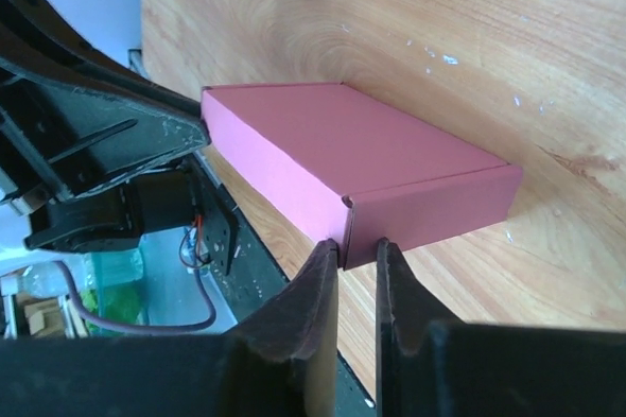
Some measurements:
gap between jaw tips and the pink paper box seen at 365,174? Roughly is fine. around 0.03 m
